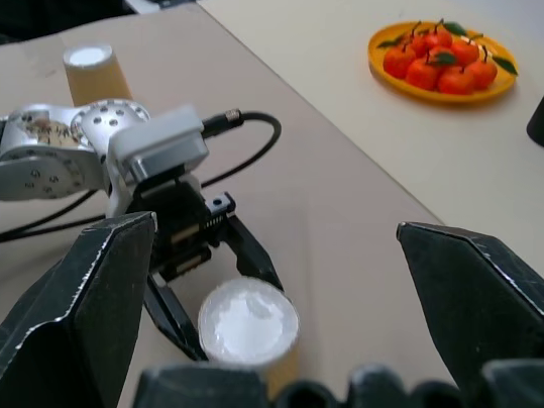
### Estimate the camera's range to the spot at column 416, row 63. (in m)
0.504 m

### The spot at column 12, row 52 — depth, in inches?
21.9 in

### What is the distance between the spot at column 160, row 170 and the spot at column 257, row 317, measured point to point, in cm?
9.5 cm

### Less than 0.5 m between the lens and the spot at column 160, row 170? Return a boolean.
True

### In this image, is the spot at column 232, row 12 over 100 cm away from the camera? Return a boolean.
False

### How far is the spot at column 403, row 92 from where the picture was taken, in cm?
51.6 cm

